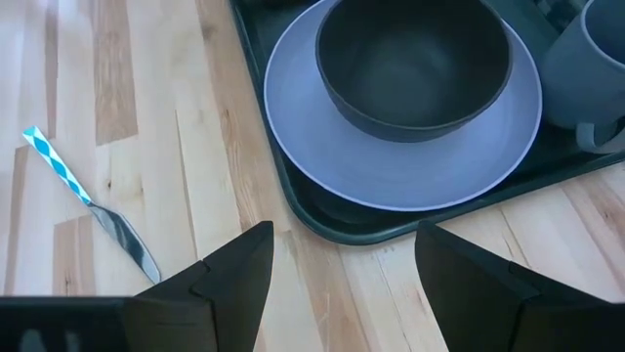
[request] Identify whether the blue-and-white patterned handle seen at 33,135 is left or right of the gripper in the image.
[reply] Confirmed: left.
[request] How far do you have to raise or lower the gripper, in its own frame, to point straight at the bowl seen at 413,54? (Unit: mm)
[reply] The gripper should go 61 millimeters up.
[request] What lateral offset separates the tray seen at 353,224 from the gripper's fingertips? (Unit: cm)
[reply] 2.2 centimeters to the right, roughly.
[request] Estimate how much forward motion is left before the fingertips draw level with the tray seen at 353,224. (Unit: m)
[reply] 0.146 meters in the pointing direction.
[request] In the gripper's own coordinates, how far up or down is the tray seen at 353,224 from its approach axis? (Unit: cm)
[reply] It's 7.7 centimeters down in the gripper's frame.
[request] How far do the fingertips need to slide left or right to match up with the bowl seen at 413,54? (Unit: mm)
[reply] Just about 83 millimeters to the right.
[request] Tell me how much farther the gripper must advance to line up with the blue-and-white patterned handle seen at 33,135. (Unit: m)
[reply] Roughly 0.224 meters.
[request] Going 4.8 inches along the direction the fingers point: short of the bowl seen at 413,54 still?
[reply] yes
